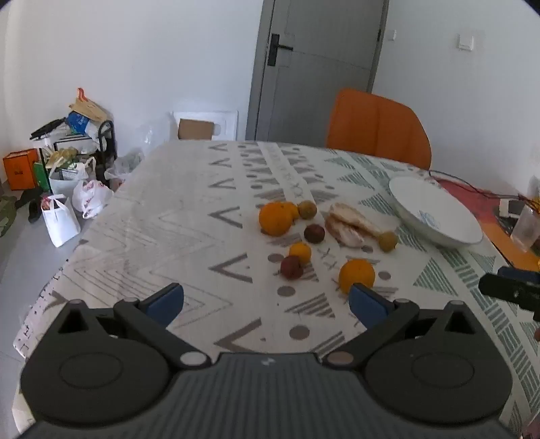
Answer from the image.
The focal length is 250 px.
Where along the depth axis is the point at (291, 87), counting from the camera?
152.5 cm

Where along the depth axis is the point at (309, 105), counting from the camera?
161.1 cm

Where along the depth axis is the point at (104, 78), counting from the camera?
124.7 cm

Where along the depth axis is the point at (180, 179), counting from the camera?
38.3 cm

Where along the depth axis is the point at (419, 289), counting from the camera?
25.9 cm

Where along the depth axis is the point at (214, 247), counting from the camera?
27.3 cm

